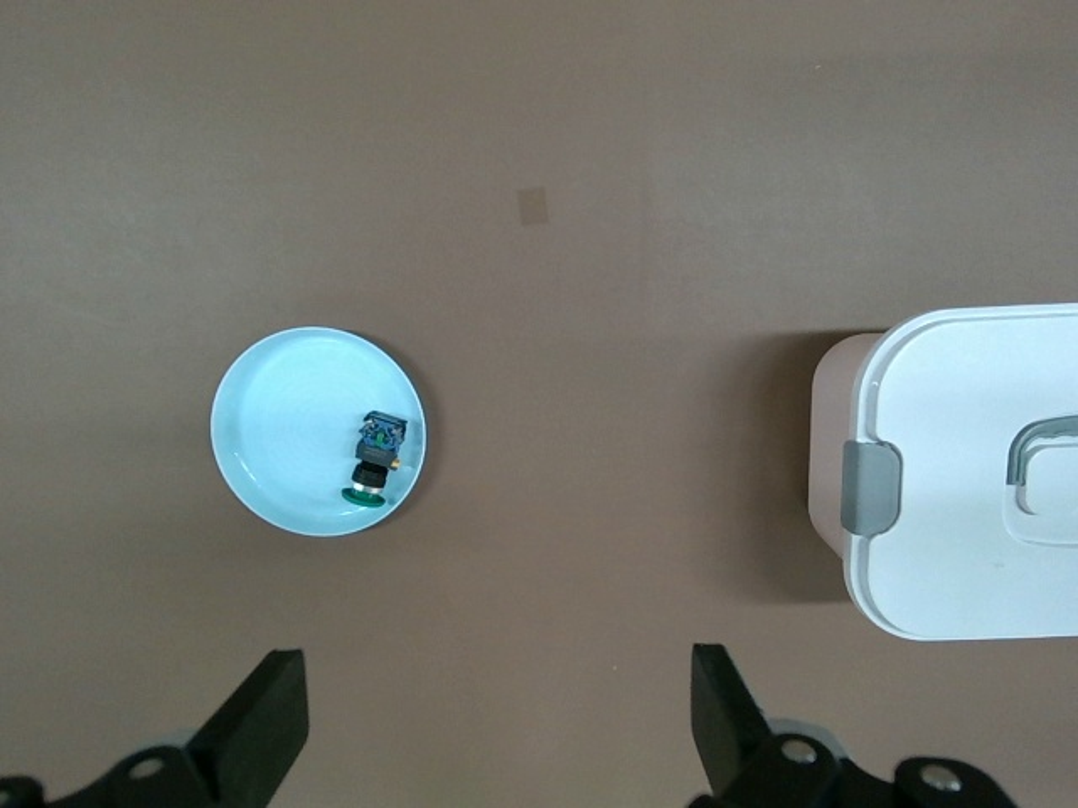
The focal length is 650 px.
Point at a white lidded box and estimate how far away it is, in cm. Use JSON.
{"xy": [959, 473], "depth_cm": 43.6}
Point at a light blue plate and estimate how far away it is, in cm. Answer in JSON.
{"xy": [272, 438], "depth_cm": 57.7}
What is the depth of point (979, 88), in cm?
54.4
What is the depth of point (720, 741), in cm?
12.3
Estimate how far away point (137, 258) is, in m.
0.553
